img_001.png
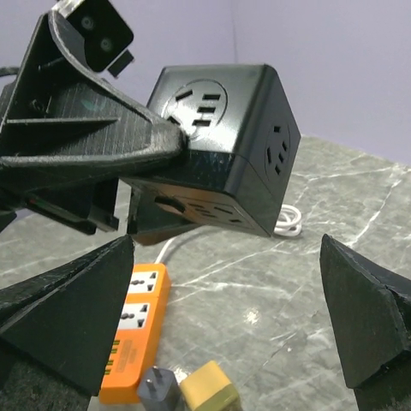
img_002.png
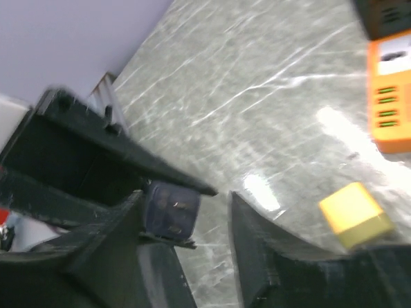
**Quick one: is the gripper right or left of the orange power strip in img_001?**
Right.

